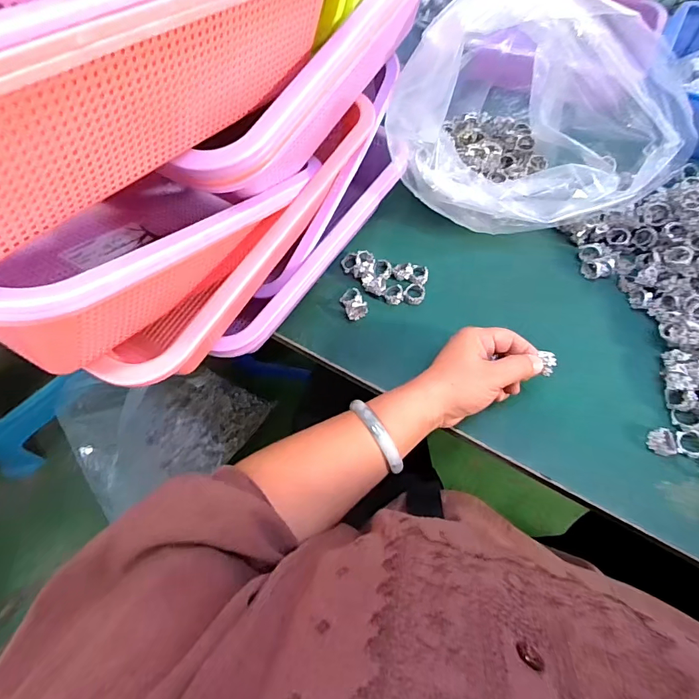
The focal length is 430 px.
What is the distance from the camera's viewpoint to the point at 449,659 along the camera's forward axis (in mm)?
191

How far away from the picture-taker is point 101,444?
758 millimetres

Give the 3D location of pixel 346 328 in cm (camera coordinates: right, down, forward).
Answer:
(-0.3, -2.5, 45.4)

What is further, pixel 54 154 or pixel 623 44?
pixel 623 44

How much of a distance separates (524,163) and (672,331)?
0.239 meters

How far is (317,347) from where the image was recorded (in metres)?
0.447

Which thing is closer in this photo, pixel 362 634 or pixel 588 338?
pixel 362 634

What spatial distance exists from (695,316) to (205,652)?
1.553 ft

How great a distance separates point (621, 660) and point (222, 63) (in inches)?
13.95

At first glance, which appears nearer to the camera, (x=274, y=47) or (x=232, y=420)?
(x=274, y=47)

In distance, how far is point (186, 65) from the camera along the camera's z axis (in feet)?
0.675

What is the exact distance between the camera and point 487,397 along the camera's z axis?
357mm

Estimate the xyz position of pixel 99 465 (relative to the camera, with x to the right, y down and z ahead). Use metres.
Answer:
(-0.415, 0.187, 0.748)

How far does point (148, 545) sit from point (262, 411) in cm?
83.9

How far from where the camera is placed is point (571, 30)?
337 millimetres

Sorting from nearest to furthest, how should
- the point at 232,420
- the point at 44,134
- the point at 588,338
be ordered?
the point at 44,134 → the point at 588,338 → the point at 232,420

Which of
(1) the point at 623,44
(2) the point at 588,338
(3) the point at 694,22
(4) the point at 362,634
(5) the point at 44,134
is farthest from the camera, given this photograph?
(3) the point at 694,22

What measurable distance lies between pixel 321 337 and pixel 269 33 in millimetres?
279

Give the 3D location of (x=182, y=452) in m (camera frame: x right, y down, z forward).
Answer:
(-0.366, 0.217, 0.977)

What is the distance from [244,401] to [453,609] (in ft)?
2.975

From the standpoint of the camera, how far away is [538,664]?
0.670 feet

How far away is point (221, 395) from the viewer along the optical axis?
1032 millimetres

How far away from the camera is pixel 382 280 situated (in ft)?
1.507
